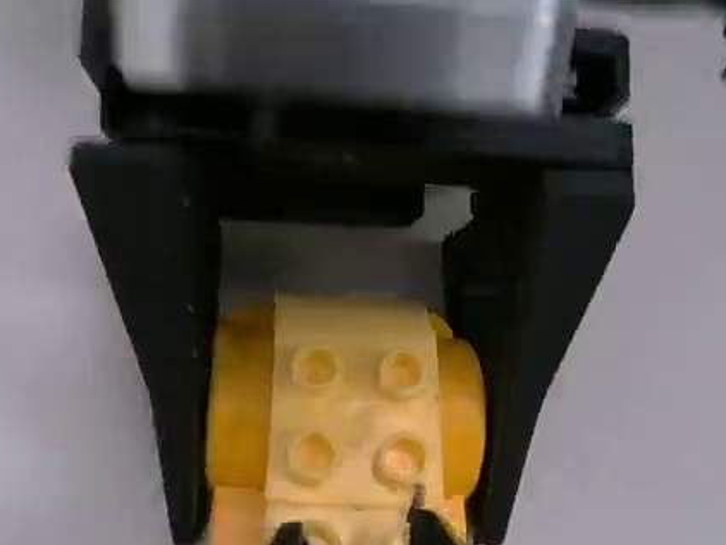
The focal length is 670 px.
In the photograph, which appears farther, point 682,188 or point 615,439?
point 682,188

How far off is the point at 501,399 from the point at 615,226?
3.9cm

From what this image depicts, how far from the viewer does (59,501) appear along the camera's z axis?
14.2cm

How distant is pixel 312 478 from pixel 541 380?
0.156ft

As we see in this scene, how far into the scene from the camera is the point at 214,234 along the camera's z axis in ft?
0.445

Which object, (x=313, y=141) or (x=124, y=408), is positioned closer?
(x=313, y=141)

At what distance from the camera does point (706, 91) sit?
24.1 centimetres

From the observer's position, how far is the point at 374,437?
0.121 m

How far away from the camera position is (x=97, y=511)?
142 millimetres

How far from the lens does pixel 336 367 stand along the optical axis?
125mm

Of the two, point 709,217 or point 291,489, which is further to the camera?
point 709,217

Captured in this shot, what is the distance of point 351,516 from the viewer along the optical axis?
0.373ft

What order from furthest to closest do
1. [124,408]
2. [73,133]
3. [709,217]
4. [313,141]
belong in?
[709,217] → [73,133] → [124,408] → [313,141]

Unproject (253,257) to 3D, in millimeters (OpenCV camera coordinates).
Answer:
(-29, -4, 179)

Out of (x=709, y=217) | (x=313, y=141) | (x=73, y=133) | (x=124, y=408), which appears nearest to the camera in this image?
(x=313, y=141)

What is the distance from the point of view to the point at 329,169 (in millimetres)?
117

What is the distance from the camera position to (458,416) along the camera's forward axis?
0.128 meters

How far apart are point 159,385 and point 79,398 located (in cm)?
4.5

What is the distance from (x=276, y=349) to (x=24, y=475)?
0.221 ft

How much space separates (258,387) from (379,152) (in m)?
0.048

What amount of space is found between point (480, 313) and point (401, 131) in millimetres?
48

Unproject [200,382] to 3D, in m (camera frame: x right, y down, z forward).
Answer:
(-0.030, 0.020, 0.123)

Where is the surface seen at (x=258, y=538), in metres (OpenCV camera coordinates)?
(-0.019, 0.049, 0.121)
